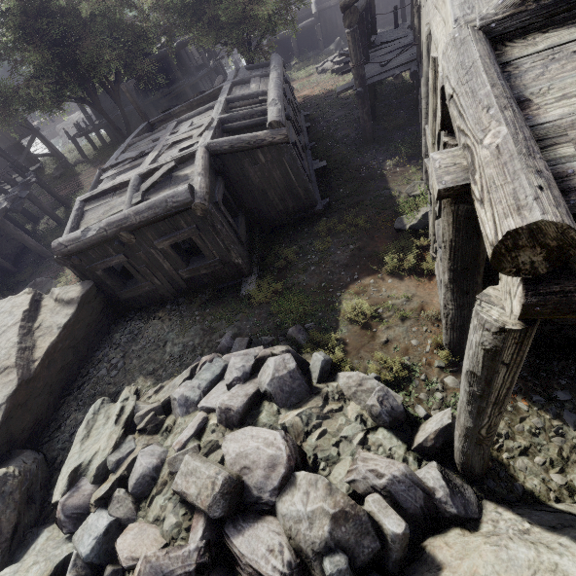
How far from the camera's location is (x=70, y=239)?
27.8 feet

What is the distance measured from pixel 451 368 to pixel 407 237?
3839 mm

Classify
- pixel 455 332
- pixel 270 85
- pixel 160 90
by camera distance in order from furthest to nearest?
pixel 160 90 > pixel 270 85 > pixel 455 332

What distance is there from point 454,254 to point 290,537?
165 inches

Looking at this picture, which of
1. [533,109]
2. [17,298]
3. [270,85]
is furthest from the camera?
[270,85]

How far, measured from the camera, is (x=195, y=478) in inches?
179

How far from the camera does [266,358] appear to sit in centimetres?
655

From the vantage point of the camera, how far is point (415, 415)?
17.3 ft

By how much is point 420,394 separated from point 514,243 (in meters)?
4.41

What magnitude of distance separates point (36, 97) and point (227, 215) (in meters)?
17.0

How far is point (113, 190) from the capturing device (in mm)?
9694

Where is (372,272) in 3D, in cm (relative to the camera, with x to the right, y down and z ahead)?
(218, -40, 799)

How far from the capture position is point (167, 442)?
5842 mm

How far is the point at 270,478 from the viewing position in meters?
4.31

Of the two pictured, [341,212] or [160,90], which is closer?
[341,212]

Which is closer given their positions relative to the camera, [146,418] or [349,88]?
[146,418]

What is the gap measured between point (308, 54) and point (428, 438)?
33.1m

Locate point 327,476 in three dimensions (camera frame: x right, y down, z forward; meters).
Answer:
(0.58, 2.77, 4.64)

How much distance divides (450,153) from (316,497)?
404cm

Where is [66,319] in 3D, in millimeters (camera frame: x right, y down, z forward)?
(-5891, 830, 8395)

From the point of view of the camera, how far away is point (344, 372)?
5.77 meters

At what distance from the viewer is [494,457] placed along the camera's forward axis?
4.60 m

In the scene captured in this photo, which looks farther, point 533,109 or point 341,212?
point 341,212
